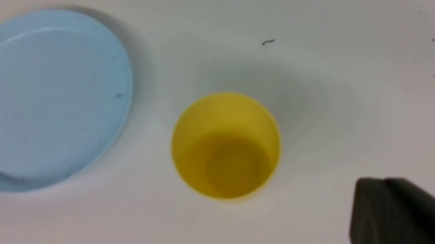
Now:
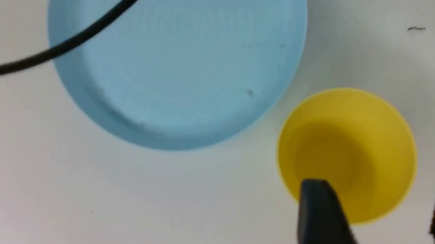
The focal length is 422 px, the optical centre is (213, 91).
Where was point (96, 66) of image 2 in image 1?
[13, 154]
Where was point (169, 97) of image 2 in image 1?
[87, 160]
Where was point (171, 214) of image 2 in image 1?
out of view
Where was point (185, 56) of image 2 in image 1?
[93, 121]
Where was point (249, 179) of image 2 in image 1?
[176, 206]
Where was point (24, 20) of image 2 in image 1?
out of view
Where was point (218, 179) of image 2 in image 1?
[150, 216]
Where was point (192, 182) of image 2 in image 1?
[127, 228]
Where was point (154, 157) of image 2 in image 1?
[87, 218]
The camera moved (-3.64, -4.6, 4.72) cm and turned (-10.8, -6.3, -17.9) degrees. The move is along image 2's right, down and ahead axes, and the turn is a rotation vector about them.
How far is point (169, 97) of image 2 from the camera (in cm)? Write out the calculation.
In image 1: (87, 160)
Lens distortion: small
Without the rotation = (87, 160) rotated by (10.8, 6.3, 17.9) degrees = (134, 47)
Shift in y = 47 - 97 = -50 px
Pixels from centre = 47 - 91 = -44 px
Depth = (focal length × move down - pixels from centre × move ahead) / shift = (422 × (-4.6) - (-44) × 4.72) / (-50) = (-1941.2 - (-207.68)) / (-50) = -1733.52 / (-50) = 34.7 cm
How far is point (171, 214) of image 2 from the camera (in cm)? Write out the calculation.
In image 1: out of view, so can't triangulate
Estimated depth ≈ 32.4 cm
